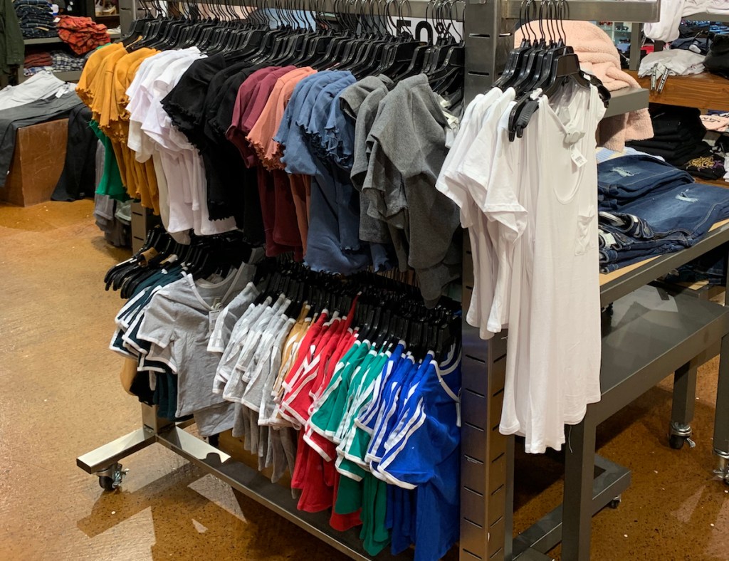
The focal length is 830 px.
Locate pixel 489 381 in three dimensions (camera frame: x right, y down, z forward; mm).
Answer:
(261, 212, 1733)

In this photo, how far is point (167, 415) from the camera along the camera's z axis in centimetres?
236

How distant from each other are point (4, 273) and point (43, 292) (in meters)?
0.42

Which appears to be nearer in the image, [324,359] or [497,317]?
[497,317]

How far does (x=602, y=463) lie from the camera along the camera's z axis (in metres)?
2.47

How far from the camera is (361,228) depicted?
1.66 metres

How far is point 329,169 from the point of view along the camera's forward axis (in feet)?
5.66

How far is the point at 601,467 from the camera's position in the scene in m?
2.45

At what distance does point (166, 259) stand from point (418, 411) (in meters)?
1.00

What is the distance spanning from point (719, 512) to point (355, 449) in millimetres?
1270

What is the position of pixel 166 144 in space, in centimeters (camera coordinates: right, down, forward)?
(-48, -33, 200)

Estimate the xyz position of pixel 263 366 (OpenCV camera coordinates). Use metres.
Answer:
(-0.25, 0.21, 2.04)

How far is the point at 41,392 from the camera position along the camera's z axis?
325 cm

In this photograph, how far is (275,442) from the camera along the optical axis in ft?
7.04

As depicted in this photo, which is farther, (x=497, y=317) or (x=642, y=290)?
(x=642, y=290)

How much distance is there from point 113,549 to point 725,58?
3.19 metres

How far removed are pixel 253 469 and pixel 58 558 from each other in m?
0.61

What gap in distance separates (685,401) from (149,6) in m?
2.14

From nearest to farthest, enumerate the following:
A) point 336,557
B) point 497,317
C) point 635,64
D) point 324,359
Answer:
point 497,317 < point 324,359 < point 336,557 < point 635,64

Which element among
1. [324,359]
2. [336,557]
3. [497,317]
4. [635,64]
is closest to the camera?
[497,317]

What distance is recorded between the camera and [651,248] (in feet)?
6.77

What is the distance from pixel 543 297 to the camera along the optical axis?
1578 millimetres

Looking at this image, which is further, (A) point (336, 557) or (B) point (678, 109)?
(B) point (678, 109)
